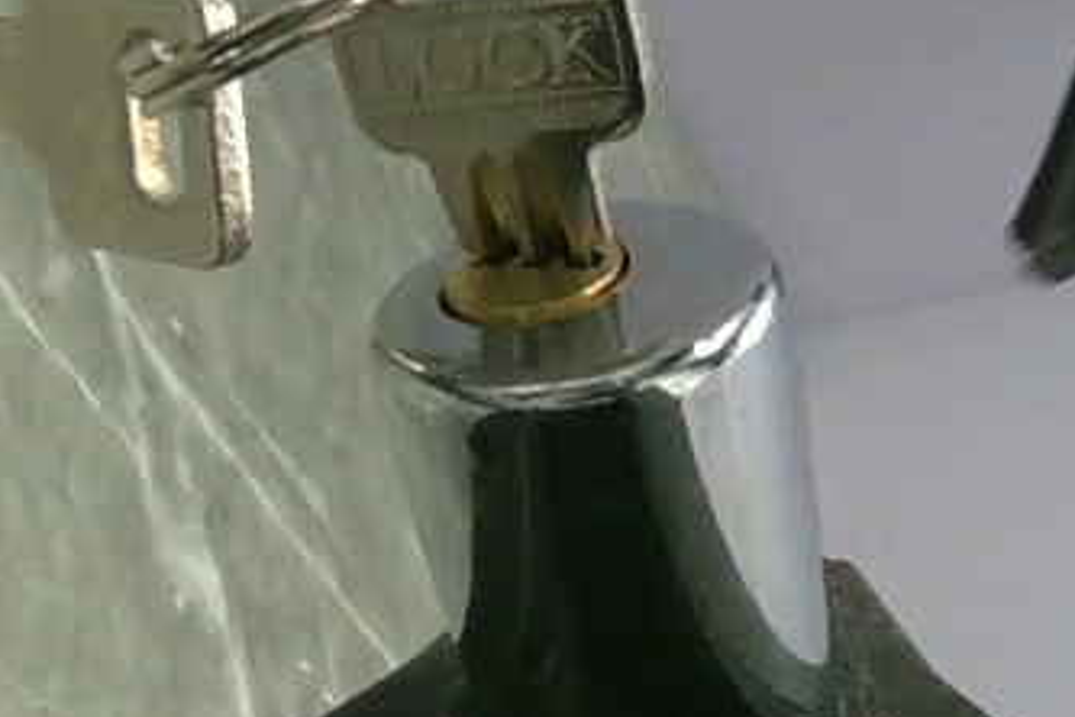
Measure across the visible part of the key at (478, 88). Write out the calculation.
Physical span: about 1.8 cm
Edge pixels: (354, 111), (647, 59)
Span in pixels = sqrt((647 - 354)^2 + (111 - 59)^2) = 298 px
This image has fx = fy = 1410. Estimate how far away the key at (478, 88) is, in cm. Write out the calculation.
Distance = focal length * physical span / span in pixels = 1410 * 1.8 / 298 = 8.5 cm
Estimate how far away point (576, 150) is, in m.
0.08
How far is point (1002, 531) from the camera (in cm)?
71.9
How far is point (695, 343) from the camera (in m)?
0.08
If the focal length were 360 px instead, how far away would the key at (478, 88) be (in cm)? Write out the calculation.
Distance = focal length * physical span / span in pixels = 360 * 1.8 / 298 = 2.2 cm
